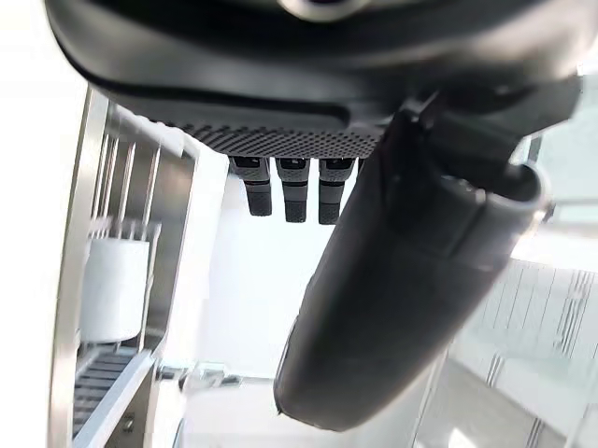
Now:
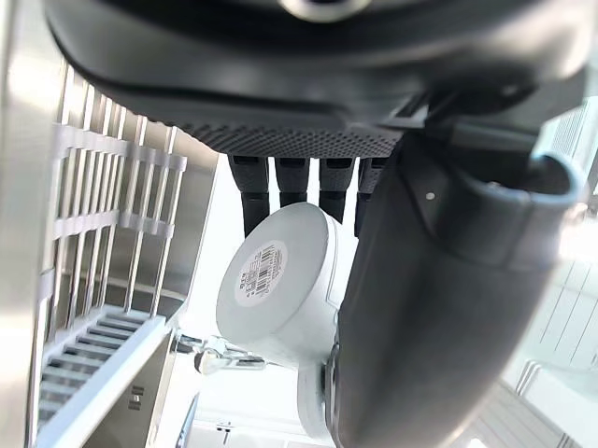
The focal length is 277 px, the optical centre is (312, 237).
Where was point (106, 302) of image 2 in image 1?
[99, 344]
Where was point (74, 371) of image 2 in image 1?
[83, 400]
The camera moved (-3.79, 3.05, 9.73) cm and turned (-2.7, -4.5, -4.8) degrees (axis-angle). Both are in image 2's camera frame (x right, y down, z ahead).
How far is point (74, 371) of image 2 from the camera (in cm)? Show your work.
Same point in image 1: (83, 400)
Lens distortion: small
Without the rotation = (83, 400) rotated by (2.7, 4.5, 4.8) degrees = (111, 357)
Shift in x = 111 - 74 = 37 px
Pixels from centre = 111 - 312 = -201 px
Depth = (focal length × move right - pixels from centre × move ahead) / shift = (277 × (-3.79) - (-201) × 9.73) / 37 = (-1049.83 - (-1955.73)) / 37 = 905.9 / 37 = 24.5 cm
